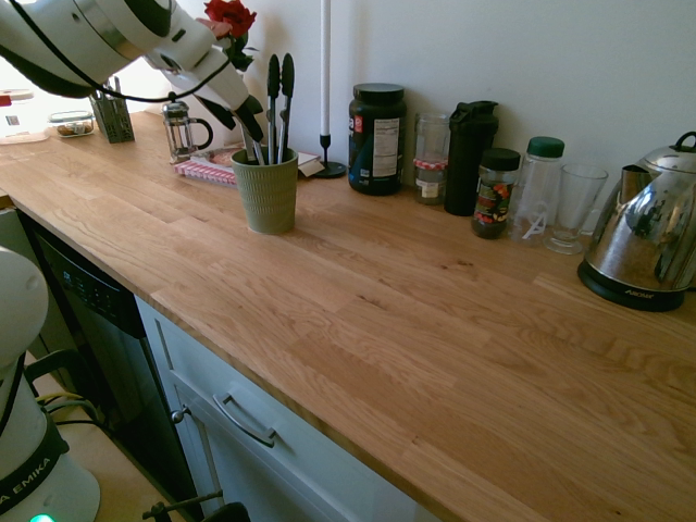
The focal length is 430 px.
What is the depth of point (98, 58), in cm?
48.1
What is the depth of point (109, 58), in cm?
48.4
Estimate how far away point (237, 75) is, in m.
0.59
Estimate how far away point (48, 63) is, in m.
0.48
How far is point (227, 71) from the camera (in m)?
0.58
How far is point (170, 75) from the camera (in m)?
0.69
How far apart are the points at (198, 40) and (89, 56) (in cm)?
13.5
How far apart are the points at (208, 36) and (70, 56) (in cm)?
16.5
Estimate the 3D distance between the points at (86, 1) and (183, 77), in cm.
21.3
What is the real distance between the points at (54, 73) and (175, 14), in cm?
17.0
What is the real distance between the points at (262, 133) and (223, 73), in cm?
15.1
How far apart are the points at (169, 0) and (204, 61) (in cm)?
8.4
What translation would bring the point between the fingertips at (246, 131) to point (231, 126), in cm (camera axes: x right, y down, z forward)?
-3.2, -1.4, 1.9
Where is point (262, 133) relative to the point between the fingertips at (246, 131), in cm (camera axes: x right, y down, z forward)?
3.5, 1.3, -2.9
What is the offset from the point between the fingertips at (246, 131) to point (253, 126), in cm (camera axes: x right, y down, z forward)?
2.5, 0.8, -5.1
